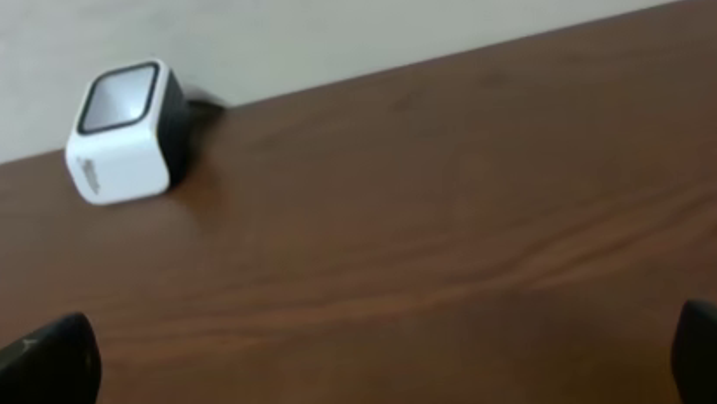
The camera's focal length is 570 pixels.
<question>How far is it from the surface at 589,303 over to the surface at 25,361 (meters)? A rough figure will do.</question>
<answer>0.28 meters</answer>
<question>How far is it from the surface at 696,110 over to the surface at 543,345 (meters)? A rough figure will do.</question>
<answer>0.25 meters</answer>
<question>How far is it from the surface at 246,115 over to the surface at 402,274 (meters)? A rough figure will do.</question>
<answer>0.32 meters</answer>
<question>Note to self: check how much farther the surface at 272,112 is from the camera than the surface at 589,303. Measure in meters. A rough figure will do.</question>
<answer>0.29 meters</answer>
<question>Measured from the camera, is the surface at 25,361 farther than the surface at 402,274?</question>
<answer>No</answer>
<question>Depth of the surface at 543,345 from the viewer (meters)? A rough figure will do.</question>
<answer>0.29 meters</answer>
